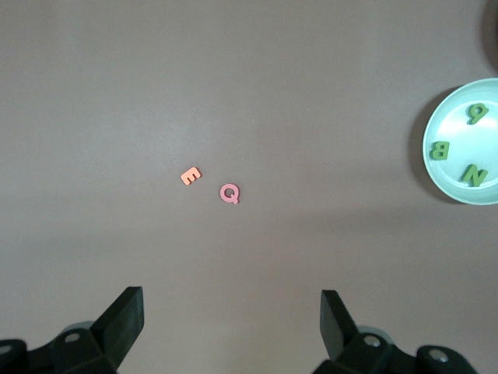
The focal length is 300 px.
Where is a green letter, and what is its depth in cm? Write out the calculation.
Position in the image: (475, 174)
Edge pixels: (465, 171), (482, 180)
Apparent span = √((482 − 465)² + (180 − 171)²) = 19 px
Real span ≈ 3.2 cm
Distance from the camera = focal length × real span / apparent span = 300 × 3.2 / 19 = 50.5 cm
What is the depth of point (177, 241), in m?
0.558
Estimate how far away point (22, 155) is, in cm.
55.7
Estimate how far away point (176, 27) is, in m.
0.508
